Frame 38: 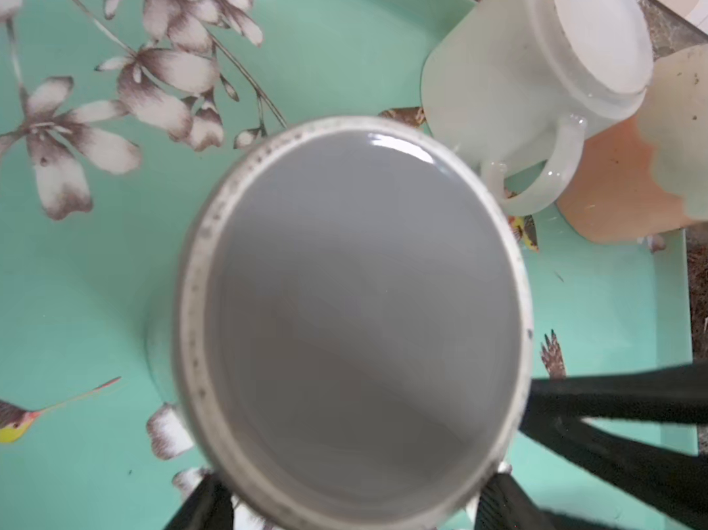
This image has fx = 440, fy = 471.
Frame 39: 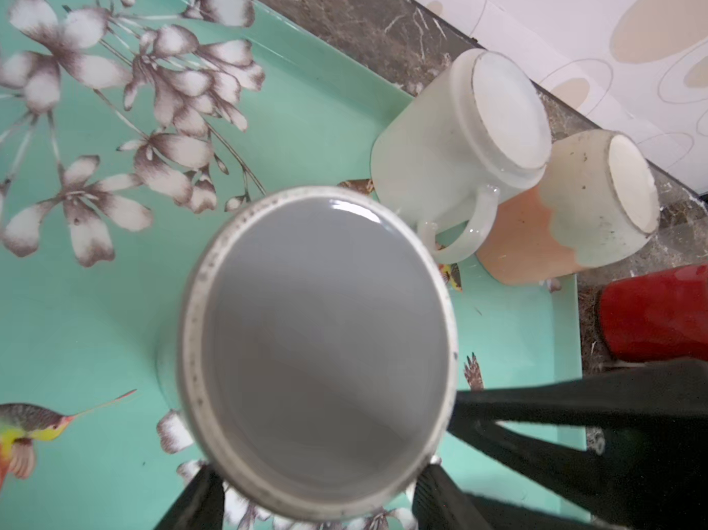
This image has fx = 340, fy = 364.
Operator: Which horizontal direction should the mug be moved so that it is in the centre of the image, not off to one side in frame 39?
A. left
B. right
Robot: A
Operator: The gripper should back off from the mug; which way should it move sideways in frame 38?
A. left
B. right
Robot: A
